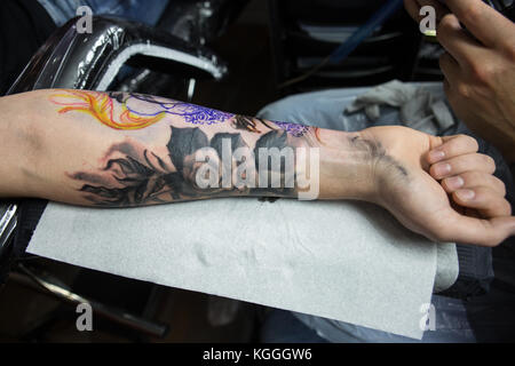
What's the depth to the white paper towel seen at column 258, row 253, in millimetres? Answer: Depth: 353 mm.
